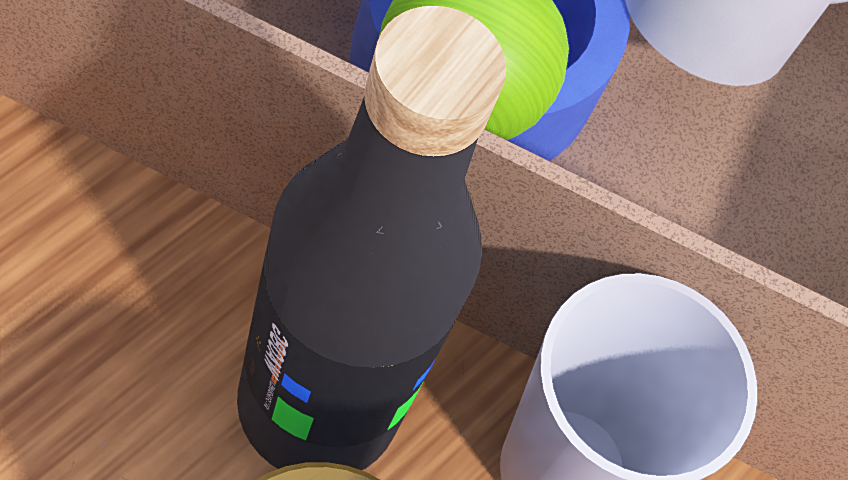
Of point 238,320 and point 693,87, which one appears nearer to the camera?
point 238,320

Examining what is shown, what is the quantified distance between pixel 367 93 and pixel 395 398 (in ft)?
0.471

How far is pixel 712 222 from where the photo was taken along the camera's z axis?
1.959 feet

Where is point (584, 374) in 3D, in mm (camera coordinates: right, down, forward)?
(57, 48, 523)

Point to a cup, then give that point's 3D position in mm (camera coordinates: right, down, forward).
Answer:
(633,388), at (74, 52, 520)

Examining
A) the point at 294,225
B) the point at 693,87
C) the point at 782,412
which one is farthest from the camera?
the point at 693,87

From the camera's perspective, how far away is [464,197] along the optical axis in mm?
387

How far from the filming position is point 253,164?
52.7 centimetres

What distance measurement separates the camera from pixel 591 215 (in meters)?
0.461

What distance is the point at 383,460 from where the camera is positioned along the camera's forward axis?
532mm

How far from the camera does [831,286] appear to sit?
59.4 centimetres

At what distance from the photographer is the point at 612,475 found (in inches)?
17.33

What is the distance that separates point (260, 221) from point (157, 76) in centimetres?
8.1

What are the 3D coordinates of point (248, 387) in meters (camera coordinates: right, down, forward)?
(-0.059, 0.049, 0.495)

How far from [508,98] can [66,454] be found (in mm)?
196

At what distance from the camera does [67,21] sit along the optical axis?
1.640 feet

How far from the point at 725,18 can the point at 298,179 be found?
207 millimetres

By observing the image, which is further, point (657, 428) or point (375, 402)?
point (657, 428)
